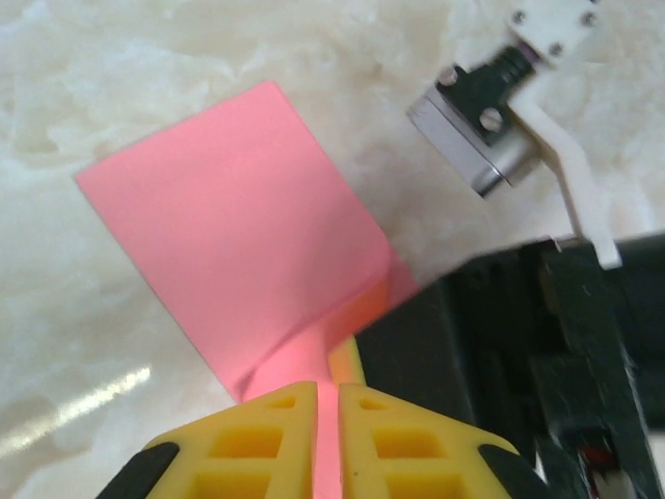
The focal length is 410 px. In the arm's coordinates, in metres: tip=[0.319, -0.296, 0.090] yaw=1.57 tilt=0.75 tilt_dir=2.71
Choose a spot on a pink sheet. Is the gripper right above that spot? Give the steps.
Pink sheet: at (230, 208)
Going straight down, the gripper lands at: (259, 376)
Error right in the image ≈ -0.016 m
Error up in the image ≈ 0.069 m
Image right, in the arm's axes = (cos(yaw), sin(yaw)) = (cos(1.57), sin(1.57)) = (0.001, 1.000)
Image up, in the arm's axes = (-sin(yaw), cos(yaw)) = (-1.000, 0.001)
Move = error right × image right + error up × image up = -0.016 × (0.001, 1.000) + 0.069 × (-1.000, 0.001) = (-0.069, -0.016) m
Target = tip + move = (0.319, -0.296) + (-0.069, -0.016) = (0.250, -0.312) m
Distance to move = √((-0.069)² + (-0.016)²) = 0.071 m
Lined up (within 0.02 m)? 0.071 ≥ 0.02, so no
